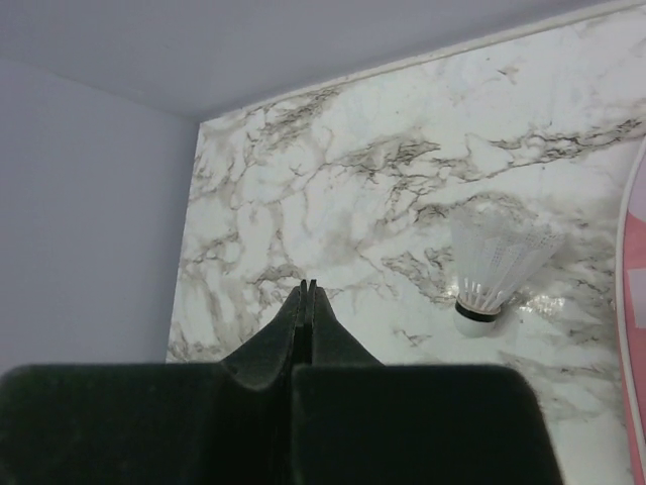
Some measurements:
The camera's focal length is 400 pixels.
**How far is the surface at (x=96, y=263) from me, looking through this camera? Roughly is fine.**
Maybe 58 cm.

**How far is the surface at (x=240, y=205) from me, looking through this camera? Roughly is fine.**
Maybe 51 cm.

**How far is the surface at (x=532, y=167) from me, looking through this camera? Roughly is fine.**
Maybe 25 cm.

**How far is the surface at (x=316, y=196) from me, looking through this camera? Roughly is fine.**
Maybe 40 cm.

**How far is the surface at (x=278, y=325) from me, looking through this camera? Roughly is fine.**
Maybe 11 cm.

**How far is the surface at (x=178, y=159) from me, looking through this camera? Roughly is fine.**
Maybe 64 cm.

